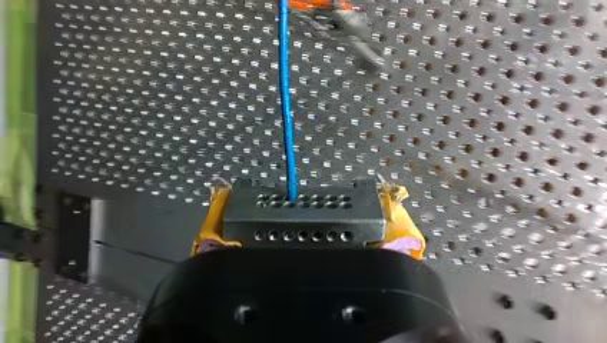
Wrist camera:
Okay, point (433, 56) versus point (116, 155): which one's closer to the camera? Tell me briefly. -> Of point (433, 56) and point (116, 155), the one in front from the camera's view is point (433, 56).
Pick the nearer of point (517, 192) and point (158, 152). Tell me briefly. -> Between point (517, 192) and point (158, 152), the one that comes first in depth is point (517, 192).
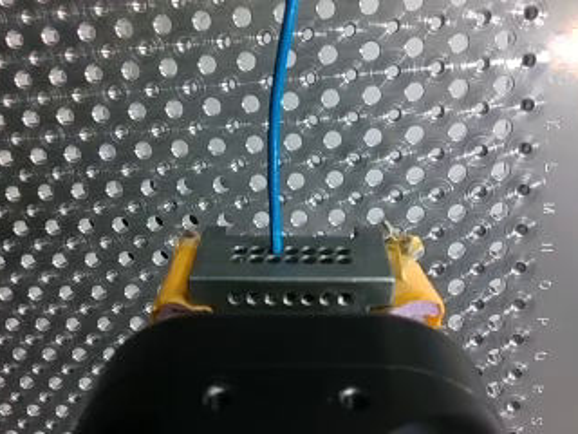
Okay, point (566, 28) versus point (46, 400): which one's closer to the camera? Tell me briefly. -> Of point (566, 28) and point (46, 400), the one in front from the camera's view is point (566, 28).
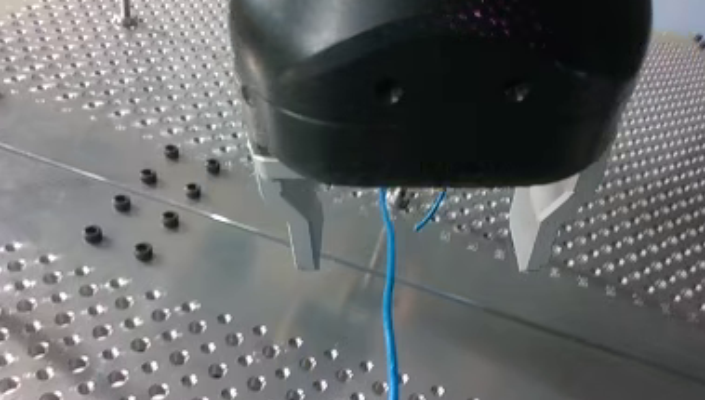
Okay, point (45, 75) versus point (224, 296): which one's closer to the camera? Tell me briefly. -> Of point (45, 75) and point (224, 296), the one in front from the camera's view is point (224, 296).
